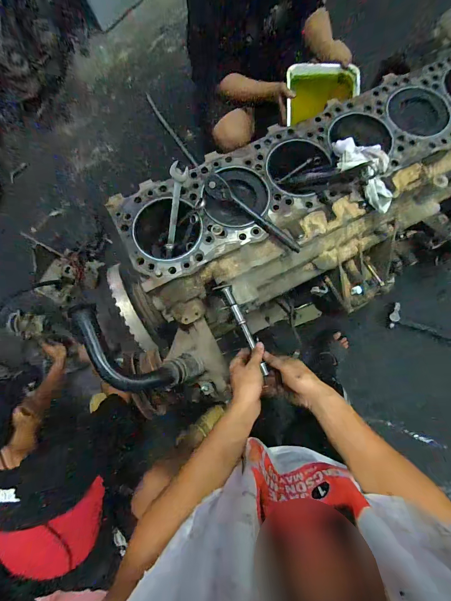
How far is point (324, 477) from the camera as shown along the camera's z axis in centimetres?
37.2

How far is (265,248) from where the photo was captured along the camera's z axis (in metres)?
0.596

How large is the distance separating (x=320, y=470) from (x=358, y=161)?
520 millimetres

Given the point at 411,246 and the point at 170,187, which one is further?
the point at 411,246

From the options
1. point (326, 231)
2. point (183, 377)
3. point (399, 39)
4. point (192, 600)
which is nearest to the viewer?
point (192, 600)

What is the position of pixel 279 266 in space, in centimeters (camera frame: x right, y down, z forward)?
(12.2, -7.5, 62.8)

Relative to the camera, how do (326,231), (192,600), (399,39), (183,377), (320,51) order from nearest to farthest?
1. (192,600)
2. (183,377)
3. (326,231)
4. (399,39)
5. (320,51)

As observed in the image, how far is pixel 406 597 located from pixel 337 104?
80.7 centimetres

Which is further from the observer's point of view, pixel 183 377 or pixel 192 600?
pixel 183 377

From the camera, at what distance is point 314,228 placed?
0.592 m

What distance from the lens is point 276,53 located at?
39.89 inches

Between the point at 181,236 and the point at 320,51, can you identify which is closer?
the point at 181,236

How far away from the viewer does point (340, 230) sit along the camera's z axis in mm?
611

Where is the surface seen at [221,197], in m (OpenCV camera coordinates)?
(-0.007, -0.212, 0.579)

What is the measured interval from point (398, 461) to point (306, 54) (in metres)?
1.268

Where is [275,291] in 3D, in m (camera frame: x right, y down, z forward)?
(0.117, -0.021, 0.654)

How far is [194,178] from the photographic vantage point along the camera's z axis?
599 millimetres

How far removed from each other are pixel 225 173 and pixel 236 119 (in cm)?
57.4

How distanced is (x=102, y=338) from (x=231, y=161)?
1.500 feet

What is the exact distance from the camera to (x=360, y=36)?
0.894 metres

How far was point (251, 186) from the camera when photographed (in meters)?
0.606

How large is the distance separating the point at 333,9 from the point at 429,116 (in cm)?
60.4

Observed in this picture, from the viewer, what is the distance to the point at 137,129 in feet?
1.840
